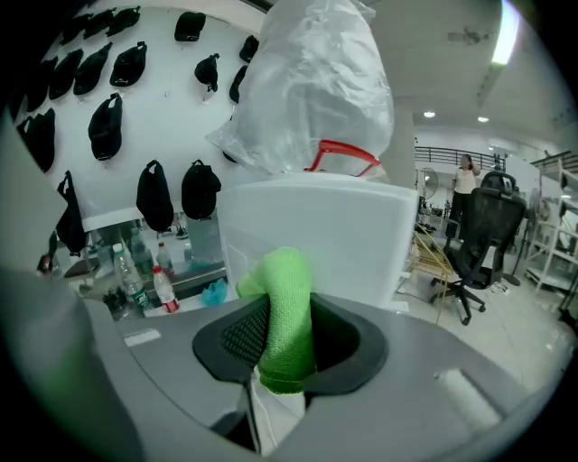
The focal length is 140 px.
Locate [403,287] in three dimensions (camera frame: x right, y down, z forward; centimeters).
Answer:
(108.8, 57.6, 104.0)

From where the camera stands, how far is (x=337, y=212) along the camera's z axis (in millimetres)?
76

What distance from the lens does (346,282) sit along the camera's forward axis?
8.1 centimetres

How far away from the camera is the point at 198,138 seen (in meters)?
0.467

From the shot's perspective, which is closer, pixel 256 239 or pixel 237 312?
pixel 237 312

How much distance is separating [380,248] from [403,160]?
1.680 meters

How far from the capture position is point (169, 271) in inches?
22.63

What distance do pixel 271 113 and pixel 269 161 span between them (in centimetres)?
6.5

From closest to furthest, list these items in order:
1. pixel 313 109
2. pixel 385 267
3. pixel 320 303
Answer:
pixel 385 267, pixel 320 303, pixel 313 109

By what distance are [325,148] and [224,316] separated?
17.9 centimetres

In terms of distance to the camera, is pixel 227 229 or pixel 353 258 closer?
pixel 353 258

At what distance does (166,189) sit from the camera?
0.390 m

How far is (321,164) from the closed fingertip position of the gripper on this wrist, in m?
0.149

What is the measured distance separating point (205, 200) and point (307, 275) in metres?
0.583

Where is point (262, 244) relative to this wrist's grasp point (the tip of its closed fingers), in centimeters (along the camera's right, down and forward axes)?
(-2.3, -3.6, 3.3)

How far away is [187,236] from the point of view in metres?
0.609

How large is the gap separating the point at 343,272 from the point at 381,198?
48 mm

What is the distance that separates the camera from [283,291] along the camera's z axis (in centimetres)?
9.5

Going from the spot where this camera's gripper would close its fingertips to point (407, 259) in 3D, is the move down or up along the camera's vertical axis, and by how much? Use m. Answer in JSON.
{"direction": "down", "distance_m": 0.218}

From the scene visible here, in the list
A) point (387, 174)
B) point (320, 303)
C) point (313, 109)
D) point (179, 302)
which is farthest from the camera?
point (387, 174)

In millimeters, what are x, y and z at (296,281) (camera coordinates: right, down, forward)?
(4, 41, 99)

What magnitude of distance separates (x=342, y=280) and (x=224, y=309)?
76 millimetres

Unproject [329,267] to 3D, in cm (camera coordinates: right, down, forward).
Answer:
(2.5, 2.6, 8.7)

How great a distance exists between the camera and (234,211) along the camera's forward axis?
0.174 metres

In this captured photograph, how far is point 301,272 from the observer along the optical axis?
0.104 metres

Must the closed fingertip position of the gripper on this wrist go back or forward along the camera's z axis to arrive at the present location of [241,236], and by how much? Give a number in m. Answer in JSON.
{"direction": "forward", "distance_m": 0.065}

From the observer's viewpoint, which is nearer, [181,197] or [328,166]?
[328,166]
